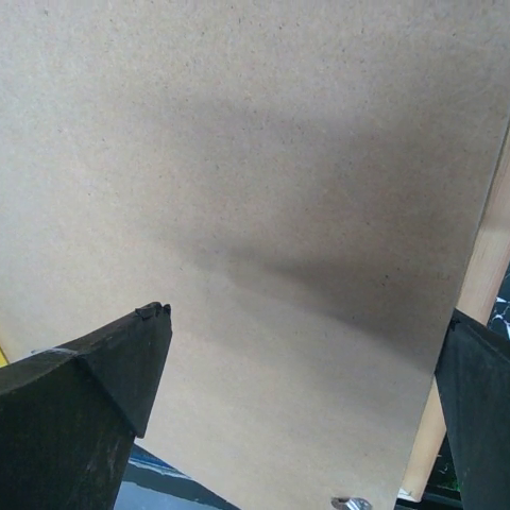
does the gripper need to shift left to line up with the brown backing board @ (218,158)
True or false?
True.
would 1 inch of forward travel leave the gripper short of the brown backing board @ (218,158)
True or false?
True.
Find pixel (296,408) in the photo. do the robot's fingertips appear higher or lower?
Higher.
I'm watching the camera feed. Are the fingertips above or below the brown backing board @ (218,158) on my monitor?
Below.
